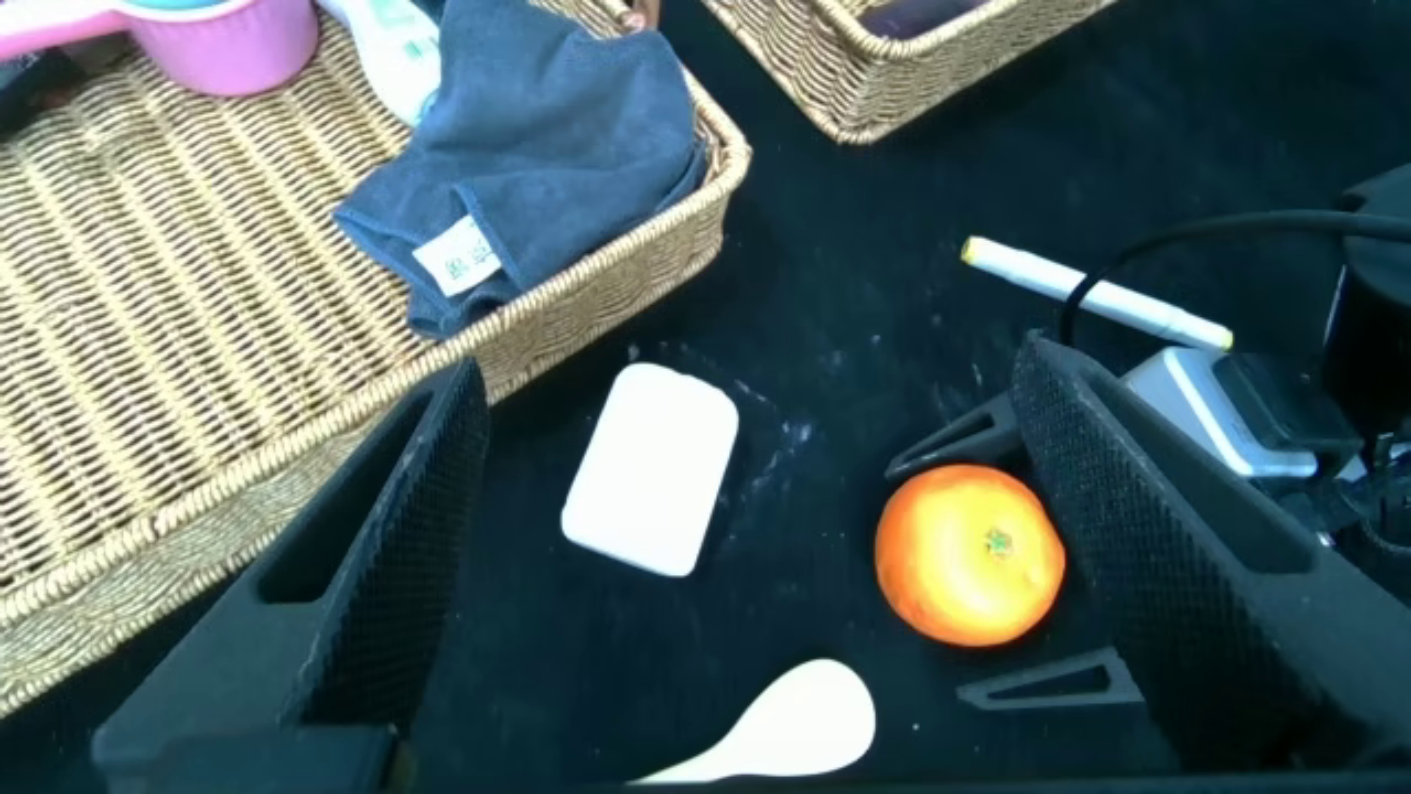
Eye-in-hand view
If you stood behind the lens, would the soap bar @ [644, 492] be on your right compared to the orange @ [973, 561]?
no

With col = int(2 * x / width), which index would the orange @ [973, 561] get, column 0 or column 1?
column 1

